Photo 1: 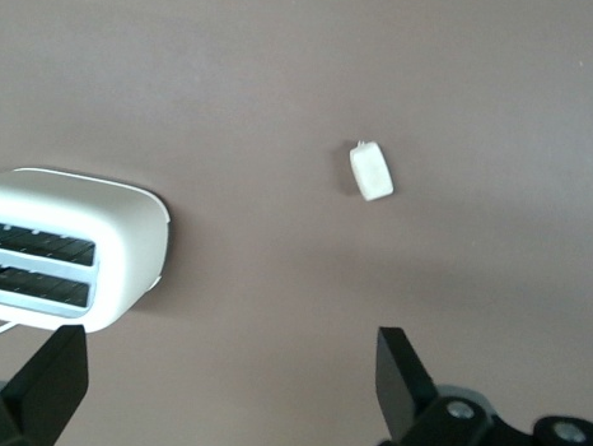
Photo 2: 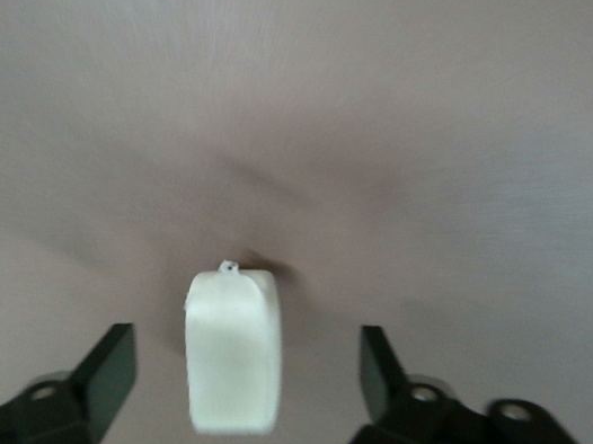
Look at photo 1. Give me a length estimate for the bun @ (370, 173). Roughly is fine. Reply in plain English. Measured along its longest side, the bun @ (370, 173) is about 3 inches.
